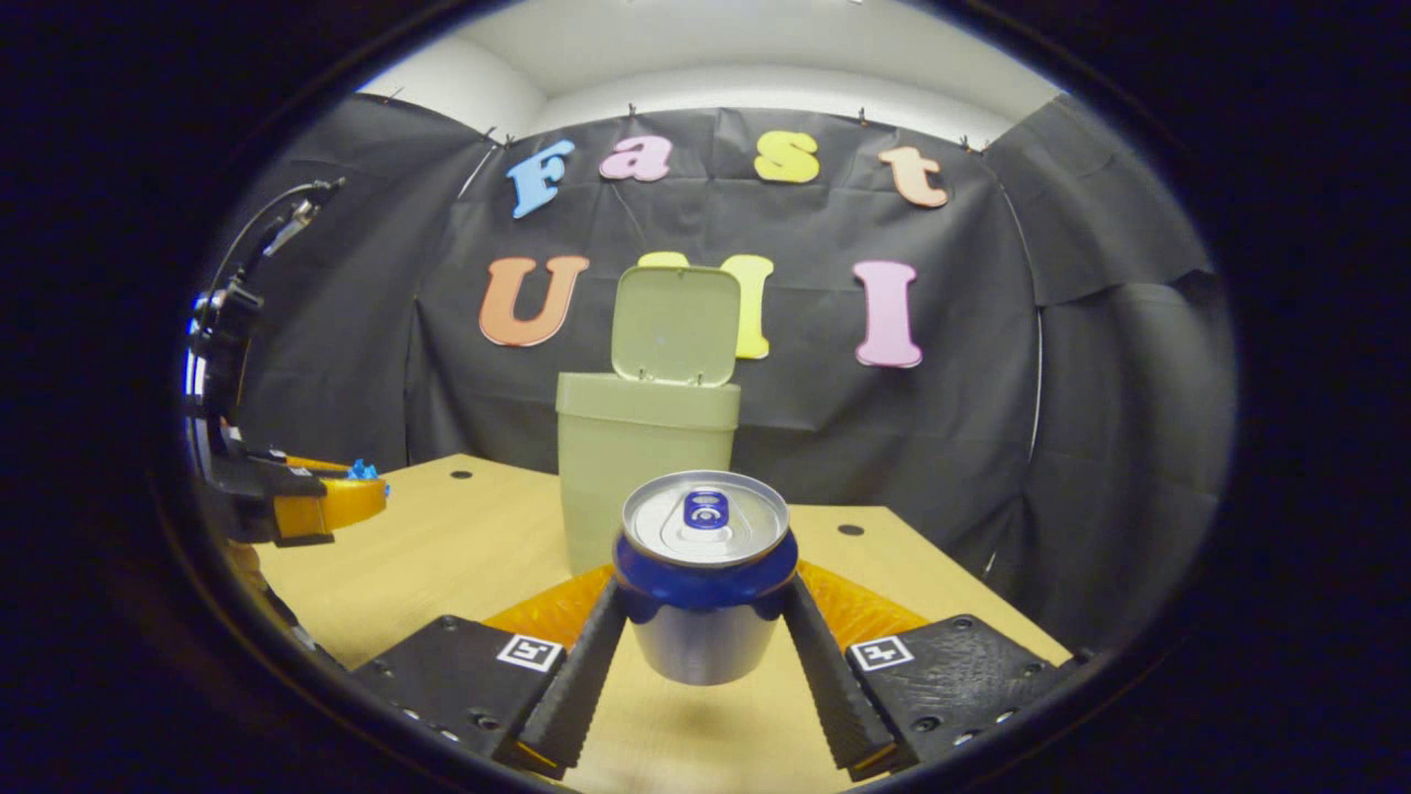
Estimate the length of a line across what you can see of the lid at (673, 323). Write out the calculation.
Real size ≈ 19.6 cm
Endpoints: (613, 319), (737, 329)
Apparent size = √((737 - 613)² + (329 - 319)²) = 124 px
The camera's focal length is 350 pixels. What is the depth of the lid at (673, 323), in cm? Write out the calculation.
Distance from the camera = focal length · real size / apparent size = 350 · 19.6 / 124 = 55.3 cm
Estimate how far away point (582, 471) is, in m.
0.365
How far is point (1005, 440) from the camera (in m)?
0.678
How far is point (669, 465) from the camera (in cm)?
35.8
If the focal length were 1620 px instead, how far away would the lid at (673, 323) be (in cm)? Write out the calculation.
Distance from the camera = focal length · real size / apparent size = 1620 · 19.6 / 124 = 256.1 cm
